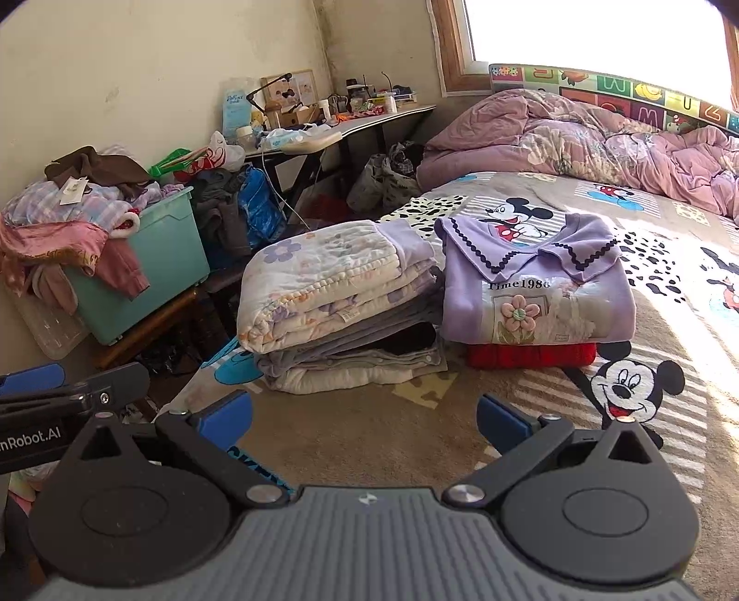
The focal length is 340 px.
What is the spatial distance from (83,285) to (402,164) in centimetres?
140.8

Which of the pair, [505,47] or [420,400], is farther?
[505,47]

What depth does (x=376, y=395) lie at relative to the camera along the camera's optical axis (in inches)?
17.62

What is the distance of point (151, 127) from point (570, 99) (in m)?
1.805

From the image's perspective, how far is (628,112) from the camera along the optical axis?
0.985 m

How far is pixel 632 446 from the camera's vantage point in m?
0.064

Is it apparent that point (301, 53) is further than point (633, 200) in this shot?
Yes

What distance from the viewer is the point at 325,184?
1.951m

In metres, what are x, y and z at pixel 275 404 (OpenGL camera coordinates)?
(-0.126, -0.127, -0.456)

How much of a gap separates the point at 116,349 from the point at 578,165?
165.6 centimetres

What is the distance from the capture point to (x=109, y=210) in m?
0.657

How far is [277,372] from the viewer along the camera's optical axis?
449mm

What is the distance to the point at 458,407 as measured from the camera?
407 mm

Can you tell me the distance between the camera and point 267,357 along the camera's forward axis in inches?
17.25

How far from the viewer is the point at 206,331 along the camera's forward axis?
1076 mm

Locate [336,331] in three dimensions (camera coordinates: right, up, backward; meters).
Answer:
(-0.036, -0.023, -0.423)

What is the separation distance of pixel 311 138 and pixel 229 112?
0.549 m

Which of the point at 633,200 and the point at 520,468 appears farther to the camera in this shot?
the point at 633,200

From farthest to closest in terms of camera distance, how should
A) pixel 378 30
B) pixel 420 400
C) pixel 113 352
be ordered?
pixel 378 30 → pixel 113 352 → pixel 420 400

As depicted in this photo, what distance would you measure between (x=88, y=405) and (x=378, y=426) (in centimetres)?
34.3

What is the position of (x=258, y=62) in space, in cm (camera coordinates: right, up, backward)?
(-54.1, 126.9, -134.3)

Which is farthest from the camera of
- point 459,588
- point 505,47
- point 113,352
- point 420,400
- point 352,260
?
point 505,47

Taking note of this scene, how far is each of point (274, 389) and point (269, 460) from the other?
11.4cm
